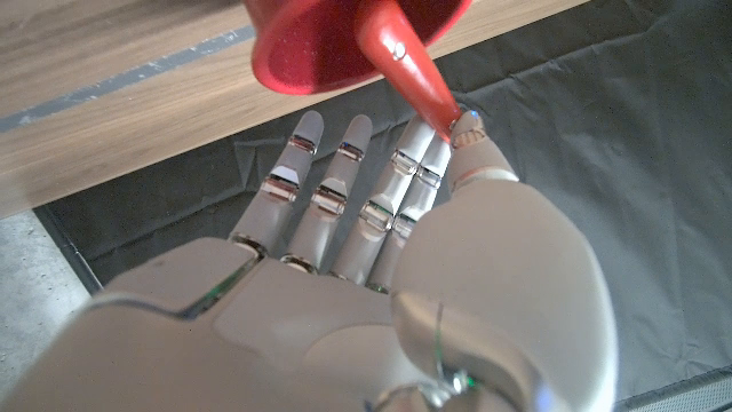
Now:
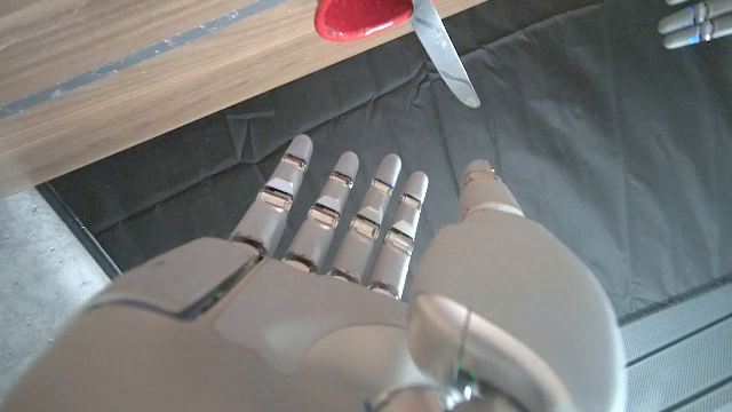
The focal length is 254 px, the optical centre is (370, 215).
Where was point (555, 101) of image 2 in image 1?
[592, 135]
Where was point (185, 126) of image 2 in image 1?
[190, 151]
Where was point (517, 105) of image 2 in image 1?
[549, 139]
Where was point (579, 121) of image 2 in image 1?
[619, 158]
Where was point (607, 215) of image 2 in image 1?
[655, 264]
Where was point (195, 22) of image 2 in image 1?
[183, 43]
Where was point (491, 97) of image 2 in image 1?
[519, 130]
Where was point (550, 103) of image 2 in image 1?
[586, 137]
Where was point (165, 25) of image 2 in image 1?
[146, 46]
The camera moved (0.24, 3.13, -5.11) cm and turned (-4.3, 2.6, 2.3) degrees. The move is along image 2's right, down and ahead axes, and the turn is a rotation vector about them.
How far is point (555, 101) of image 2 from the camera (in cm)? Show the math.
Same point in image 1: (592, 135)
Lens distortion: small, but non-square pixels can throw off triangulation
Depth by eye ≈ 57.2 cm
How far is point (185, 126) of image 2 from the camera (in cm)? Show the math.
Same point in image 1: (190, 151)
Lens distortion: small
Without the rotation = (190, 151) rotated by (4.3, -2.6, -2.3) degrees = (165, 136)
Shift in x = 165 - 185 = -20 px
Pixels from centre = 165 - 370 = -205 px
Depth = (focal length · move right - pixels from centre · move ahead) / shift = (254 · 0.24 - (-205) · (-5.11)) / (-20) = (60.96 - 1047.55) / (-20) = -986.59 / (-20) = 49.3 cm
